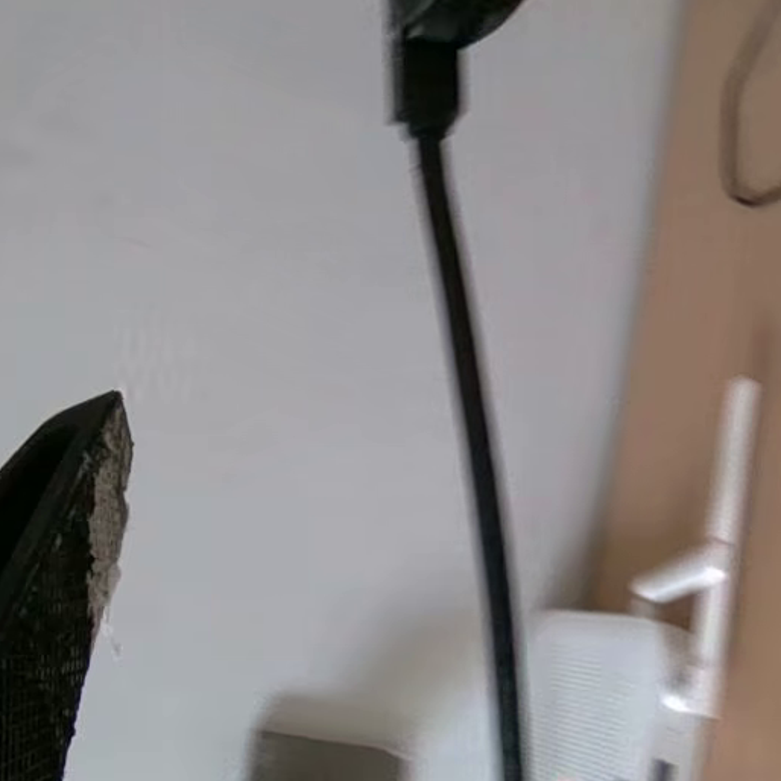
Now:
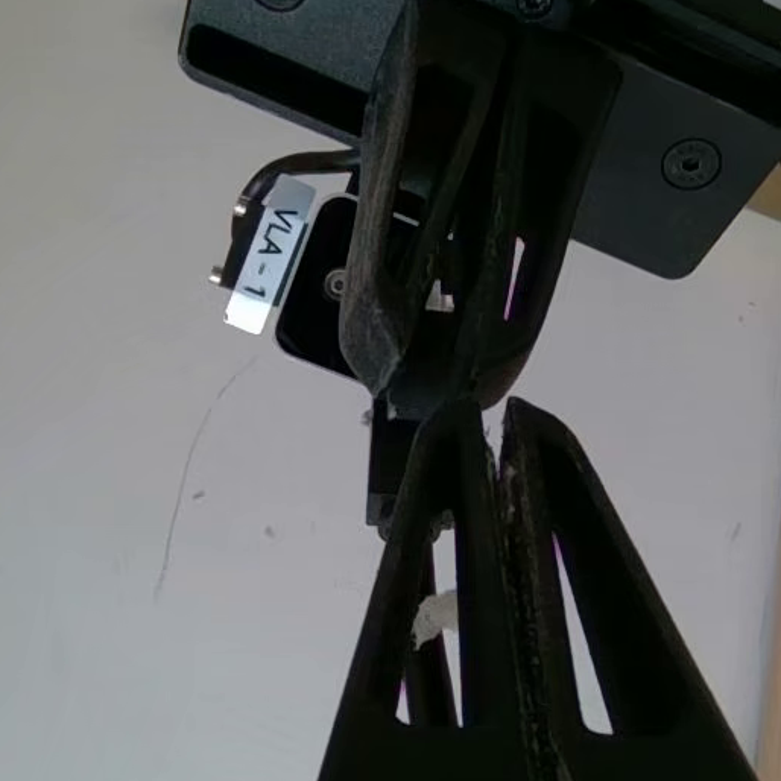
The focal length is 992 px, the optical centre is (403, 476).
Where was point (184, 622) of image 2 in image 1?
[21, 300]
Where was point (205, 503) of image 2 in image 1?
[36, 167]
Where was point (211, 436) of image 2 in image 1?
[37, 88]
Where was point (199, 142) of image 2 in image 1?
out of view
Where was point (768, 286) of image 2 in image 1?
out of view
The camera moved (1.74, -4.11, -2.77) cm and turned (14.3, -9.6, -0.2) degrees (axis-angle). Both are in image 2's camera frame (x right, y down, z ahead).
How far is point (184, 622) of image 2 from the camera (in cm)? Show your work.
Match in image 1: (21, 300)
Lens distortion: small
Without the rotation = (21, 300) rotated by (-14.3, 9.6, 0.2) degrees = (206, 552)
Parallax in y = 552 - 622 = -70 px
Pixels from centre = 552 - 476 = 76 px
Depth = (focal length * move down - pixels from centre * move ahead) / parallax = (992 * (-4.11) - 76 * (-2.77)) / (-70) = (-4077.12 - (-210.52)) / (-70) = -3866.6 / (-70) = 55.2 cm
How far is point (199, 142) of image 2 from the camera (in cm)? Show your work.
Match in image 1: out of view, so can't triangulate
Depth ≈ 64.3 cm
